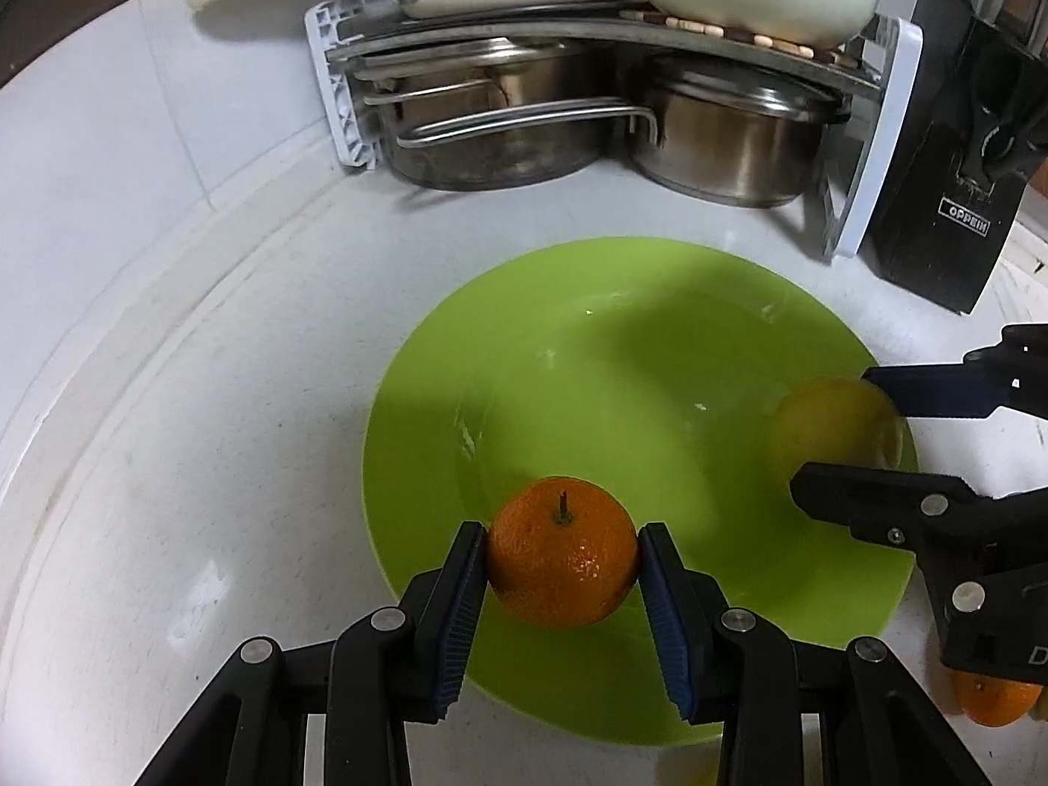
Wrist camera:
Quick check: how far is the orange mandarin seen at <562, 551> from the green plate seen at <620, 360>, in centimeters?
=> 11.2 centimeters
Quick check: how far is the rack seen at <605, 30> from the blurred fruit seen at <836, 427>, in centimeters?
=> 22.9 centimeters
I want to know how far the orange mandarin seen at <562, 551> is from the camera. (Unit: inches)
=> 4.0 inches
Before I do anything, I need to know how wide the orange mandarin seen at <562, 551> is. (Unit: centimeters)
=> 3.8 centimeters
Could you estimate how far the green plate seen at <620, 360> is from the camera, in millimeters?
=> 197 millimeters
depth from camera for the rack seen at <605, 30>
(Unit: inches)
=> 7.1 inches
